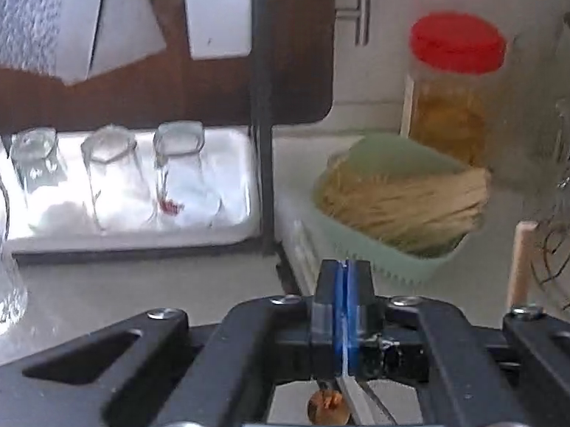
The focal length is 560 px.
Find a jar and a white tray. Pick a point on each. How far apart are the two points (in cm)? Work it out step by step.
Jar: at (459, 53), depth ~ 50.1 cm
White tray: at (229, 163), depth ~ 57.8 cm
Difference across the image ~ 24.9 cm
Depth difference = 57.8 - 50.1 = 7.7 cm
Total distance = sqrt(difference across the image**2 + depth difference**2) = sqrt(24.9**2 + 7.7**2) = 26.1 cm
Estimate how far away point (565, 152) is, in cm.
51.7
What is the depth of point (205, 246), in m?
0.490
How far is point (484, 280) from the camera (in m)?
0.496
